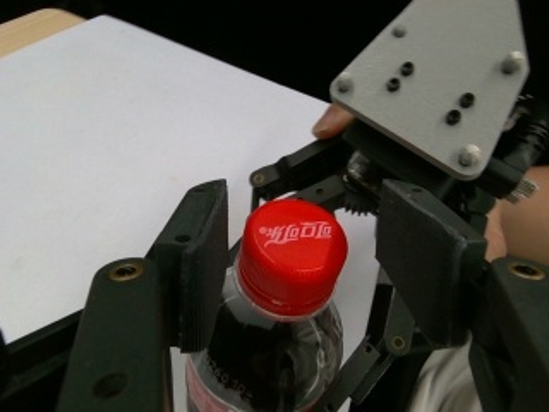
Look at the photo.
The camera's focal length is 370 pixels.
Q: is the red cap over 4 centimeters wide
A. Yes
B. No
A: B.
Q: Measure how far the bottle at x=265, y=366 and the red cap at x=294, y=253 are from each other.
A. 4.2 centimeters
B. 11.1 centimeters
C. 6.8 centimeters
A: A.
